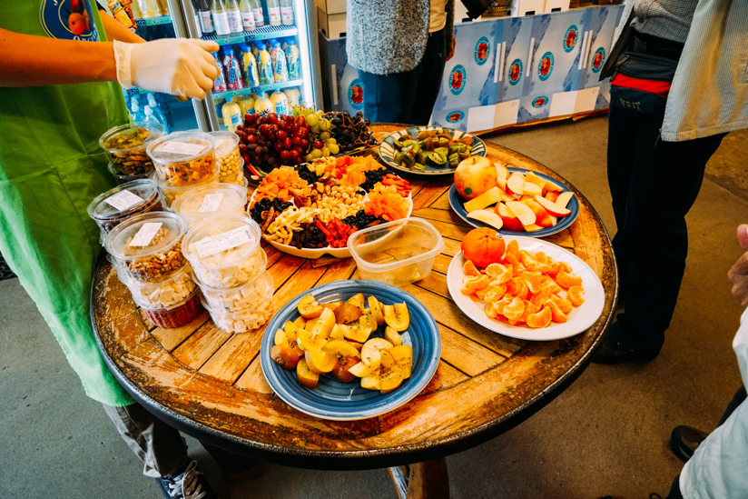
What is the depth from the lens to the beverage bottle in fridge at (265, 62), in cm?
301.8
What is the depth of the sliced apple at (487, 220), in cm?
130.5
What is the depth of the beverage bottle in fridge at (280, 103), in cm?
321.9
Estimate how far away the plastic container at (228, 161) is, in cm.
137.4
